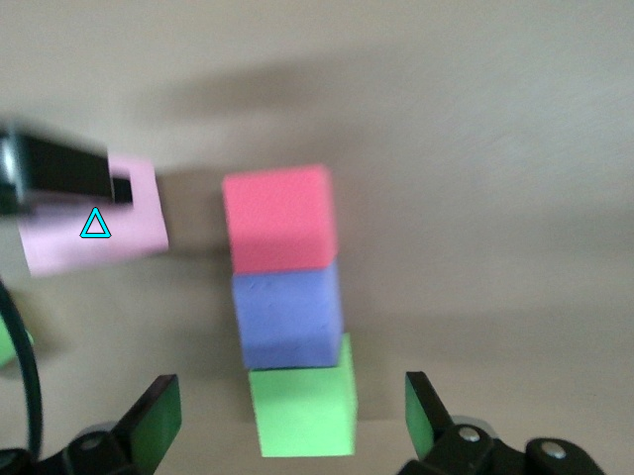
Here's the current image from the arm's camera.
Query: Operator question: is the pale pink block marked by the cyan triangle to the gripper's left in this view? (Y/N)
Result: Y
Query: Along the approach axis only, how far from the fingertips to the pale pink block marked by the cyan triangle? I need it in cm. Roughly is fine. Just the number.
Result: 7
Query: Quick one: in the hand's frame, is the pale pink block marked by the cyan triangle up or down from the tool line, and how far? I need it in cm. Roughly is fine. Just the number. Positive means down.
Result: -6
